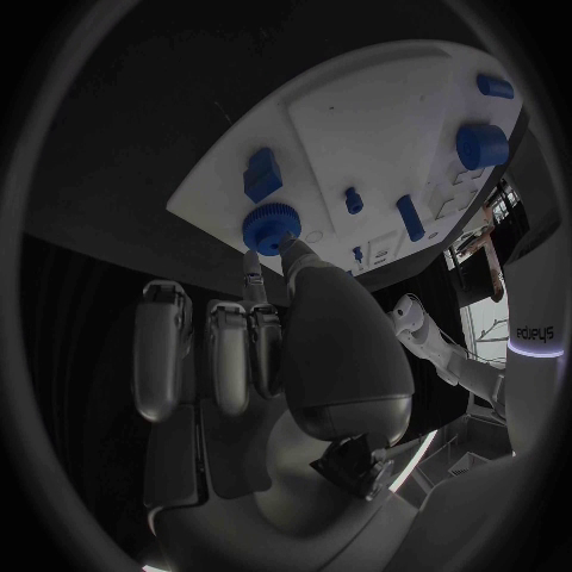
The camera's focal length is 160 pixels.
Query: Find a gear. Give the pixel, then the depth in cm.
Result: (272, 228), 14.2 centimetres
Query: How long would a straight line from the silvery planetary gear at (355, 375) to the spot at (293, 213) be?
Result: I don't see the silvery planetary gear anywhere in the frame.
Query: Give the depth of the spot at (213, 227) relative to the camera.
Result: 14.6 centimetres.
